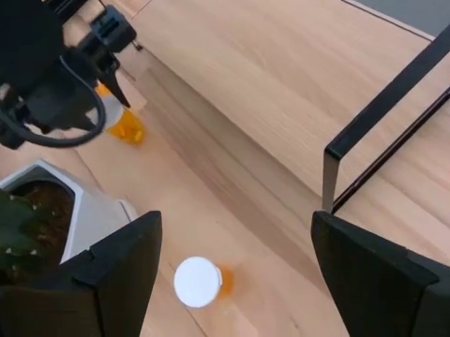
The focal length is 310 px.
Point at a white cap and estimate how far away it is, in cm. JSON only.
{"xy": [198, 276], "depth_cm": 28.5}
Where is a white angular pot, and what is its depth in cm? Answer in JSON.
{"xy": [102, 213], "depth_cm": 30.7}
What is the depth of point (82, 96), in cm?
25.9
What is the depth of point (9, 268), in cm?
28.4
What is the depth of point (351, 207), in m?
0.324
